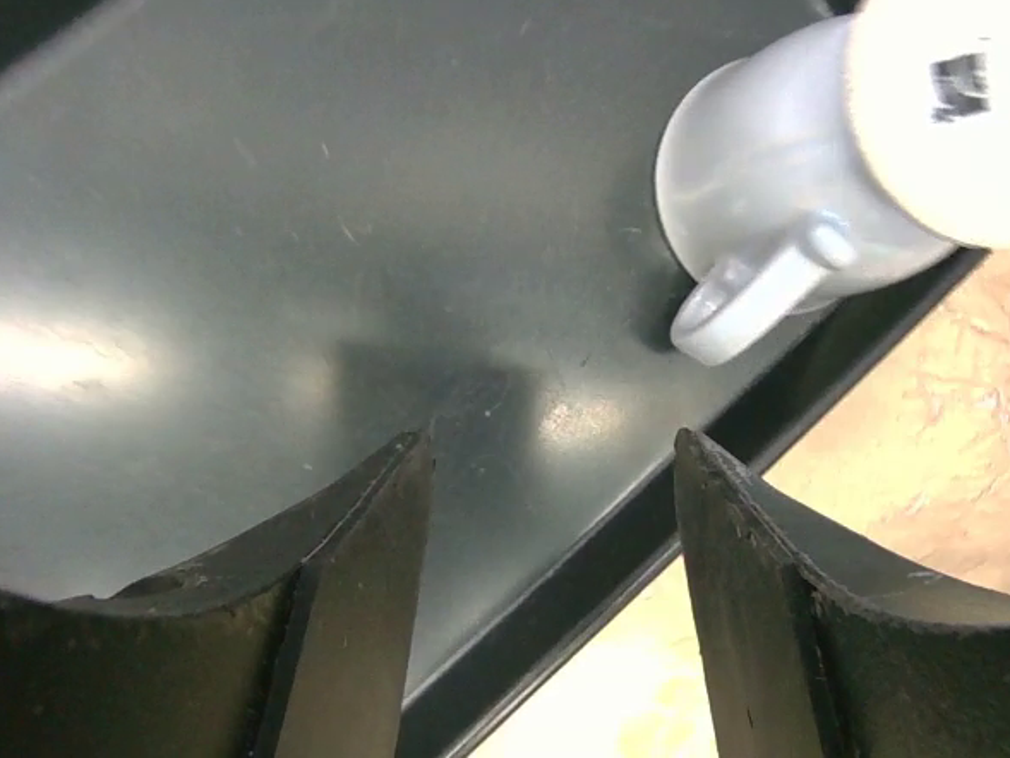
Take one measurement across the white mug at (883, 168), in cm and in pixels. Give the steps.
Actual size: about 6.5 cm
Edge pixels: (825, 20), (923, 267)
Size in pixels = sqrt((923 - 825)^2 + (267 - 20)^2) = 266 px
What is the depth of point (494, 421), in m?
0.233
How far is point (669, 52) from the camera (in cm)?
24.2
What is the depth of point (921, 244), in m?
0.174
